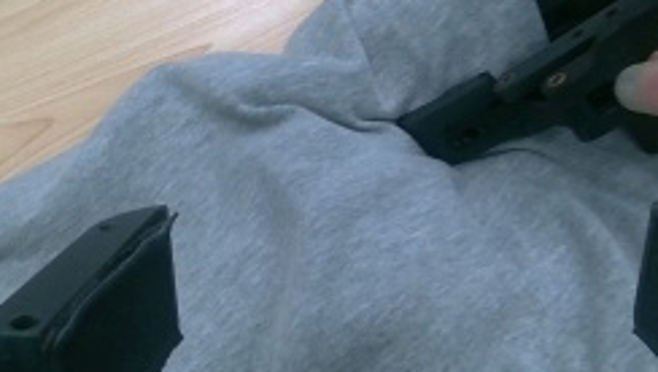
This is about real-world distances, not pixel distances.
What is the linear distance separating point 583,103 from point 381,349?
95 millimetres

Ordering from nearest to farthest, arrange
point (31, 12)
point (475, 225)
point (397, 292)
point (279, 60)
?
point (397, 292) → point (475, 225) → point (279, 60) → point (31, 12)

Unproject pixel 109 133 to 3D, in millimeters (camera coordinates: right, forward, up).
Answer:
(-68, 184, 16)

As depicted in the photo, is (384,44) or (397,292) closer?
(397,292)

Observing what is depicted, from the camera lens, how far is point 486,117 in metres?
0.185

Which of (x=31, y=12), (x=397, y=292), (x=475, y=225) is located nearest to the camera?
(x=397, y=292)

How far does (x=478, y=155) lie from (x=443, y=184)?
0.026 metres

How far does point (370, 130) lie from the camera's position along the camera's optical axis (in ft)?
0.613

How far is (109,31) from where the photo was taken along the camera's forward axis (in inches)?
10.35

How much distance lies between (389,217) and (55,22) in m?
0.193

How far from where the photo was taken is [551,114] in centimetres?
17.6

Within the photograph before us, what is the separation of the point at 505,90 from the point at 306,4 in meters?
0.129

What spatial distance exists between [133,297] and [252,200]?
88mm

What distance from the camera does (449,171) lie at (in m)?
0.183

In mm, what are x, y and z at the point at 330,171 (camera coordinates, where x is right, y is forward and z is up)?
(1, 164, 4)

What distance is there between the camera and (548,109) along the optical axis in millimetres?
175

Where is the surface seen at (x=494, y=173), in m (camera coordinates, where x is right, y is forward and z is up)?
(0.052, 0.183, 0.004)

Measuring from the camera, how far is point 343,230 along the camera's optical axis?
0.496 ft

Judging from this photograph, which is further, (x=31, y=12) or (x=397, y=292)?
(x=31, y=12)

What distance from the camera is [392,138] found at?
0.186 metres

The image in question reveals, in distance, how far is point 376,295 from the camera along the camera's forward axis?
5.60 inches

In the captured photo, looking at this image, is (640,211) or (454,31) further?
(454,31)

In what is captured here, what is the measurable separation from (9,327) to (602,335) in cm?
13.3
